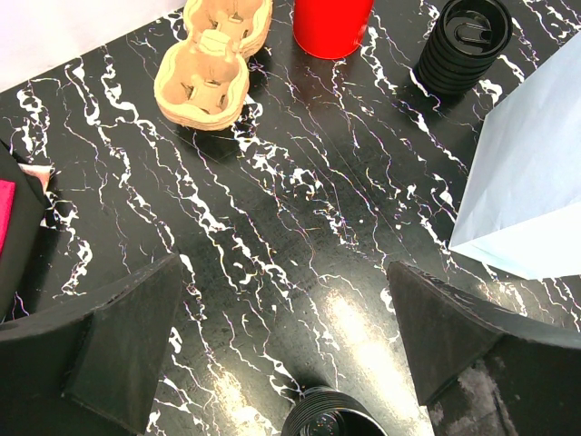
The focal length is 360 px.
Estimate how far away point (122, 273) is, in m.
0.431
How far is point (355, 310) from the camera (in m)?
0.433
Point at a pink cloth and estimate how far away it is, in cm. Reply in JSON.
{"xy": [6, 186], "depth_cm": 39.6}
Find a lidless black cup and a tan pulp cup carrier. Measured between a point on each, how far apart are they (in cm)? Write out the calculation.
Lidless black cup: at (470, 34), depth: about 44.8 cm
Tan pulp cup carrier: at (202, 81), depth: about 46.7 cm
Gap in the image plane: about 35.1 cm
Depth gap = 46.7 - 44.8 = 1.9 cm
Total distance = sqrt(gap in the image plane^2 + depth gap^2) = sqrt(35.1^2 + 1.9^2) = 35.2 cm
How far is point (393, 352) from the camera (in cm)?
42.3
